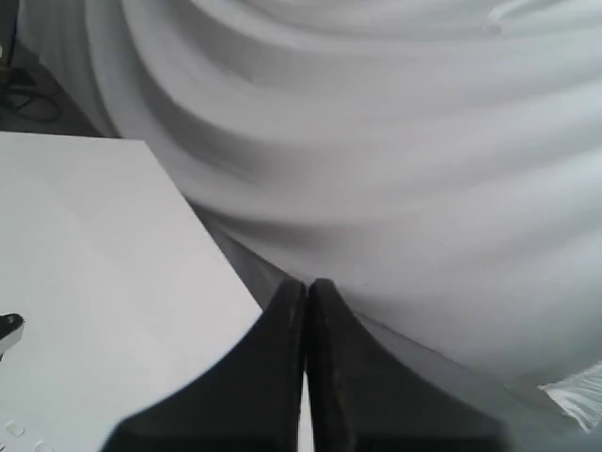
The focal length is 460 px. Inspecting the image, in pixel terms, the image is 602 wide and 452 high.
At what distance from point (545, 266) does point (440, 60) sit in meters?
0.421

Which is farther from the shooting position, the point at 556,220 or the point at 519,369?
the point at 519,369

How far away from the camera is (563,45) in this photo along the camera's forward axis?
2.506 ft

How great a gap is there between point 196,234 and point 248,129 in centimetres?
33.6

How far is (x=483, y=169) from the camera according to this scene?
86.3 centimetres

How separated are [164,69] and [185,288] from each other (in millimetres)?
836

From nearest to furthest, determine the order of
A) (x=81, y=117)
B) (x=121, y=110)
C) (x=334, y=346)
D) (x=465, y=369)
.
(x=334, y=346) → (x=465, y=369) → (x=121, y=110) → (x=81, y=117)

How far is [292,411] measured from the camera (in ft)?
0.202

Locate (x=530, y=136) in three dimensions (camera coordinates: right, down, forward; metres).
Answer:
(0.399, -0.121, 0.807)

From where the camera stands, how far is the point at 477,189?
34.41 inches

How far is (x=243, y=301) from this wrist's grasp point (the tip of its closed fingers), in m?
0.841

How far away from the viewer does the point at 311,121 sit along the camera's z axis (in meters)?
1.092

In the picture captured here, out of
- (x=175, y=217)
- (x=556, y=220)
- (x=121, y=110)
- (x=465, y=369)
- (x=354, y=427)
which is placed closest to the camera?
(x=354, y=427)

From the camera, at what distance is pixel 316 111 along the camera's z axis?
1.080m

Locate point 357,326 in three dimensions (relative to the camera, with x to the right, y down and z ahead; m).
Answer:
(0.011, 0.024, 0.092)

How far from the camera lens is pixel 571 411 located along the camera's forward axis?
762 millimetres

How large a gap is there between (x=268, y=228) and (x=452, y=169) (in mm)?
516

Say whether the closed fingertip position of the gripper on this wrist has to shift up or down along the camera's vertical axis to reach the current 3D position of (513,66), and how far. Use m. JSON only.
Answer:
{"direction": "up", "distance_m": 0.277}

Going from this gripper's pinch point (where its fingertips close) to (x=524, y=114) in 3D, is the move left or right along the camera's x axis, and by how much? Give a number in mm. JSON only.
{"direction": "right", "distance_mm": 386}

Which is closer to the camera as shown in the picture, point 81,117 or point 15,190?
point 15,190

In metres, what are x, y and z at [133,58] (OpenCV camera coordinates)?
(-0.574, -0.506, 1.605)

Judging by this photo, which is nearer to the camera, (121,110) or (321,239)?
(321,239)

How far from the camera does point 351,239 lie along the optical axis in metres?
1.065

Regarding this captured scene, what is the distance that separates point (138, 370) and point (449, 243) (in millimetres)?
606

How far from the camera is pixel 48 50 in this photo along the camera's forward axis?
2.419 meters

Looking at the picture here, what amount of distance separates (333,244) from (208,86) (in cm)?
59.7

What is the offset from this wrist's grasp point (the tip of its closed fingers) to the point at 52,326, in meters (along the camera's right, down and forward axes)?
(-0.374, 0.146, 0.583)
